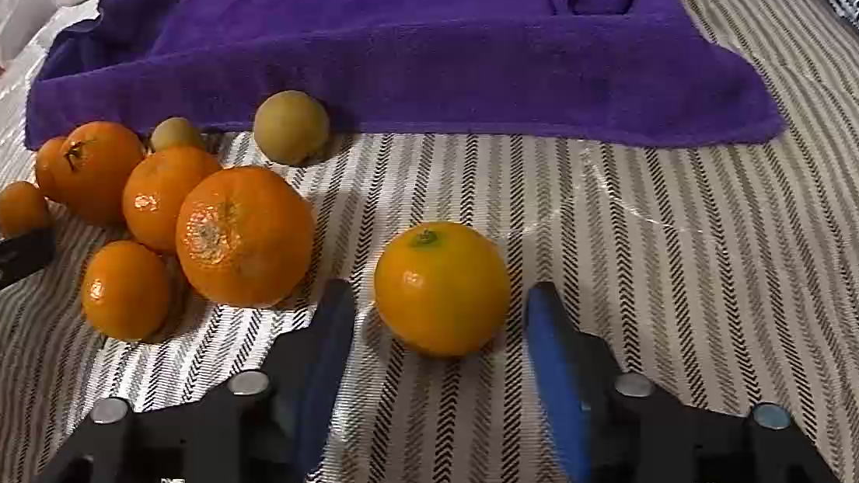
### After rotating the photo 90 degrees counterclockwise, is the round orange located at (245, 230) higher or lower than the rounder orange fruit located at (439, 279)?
Lower

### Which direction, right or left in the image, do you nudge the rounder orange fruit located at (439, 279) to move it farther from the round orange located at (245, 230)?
Right

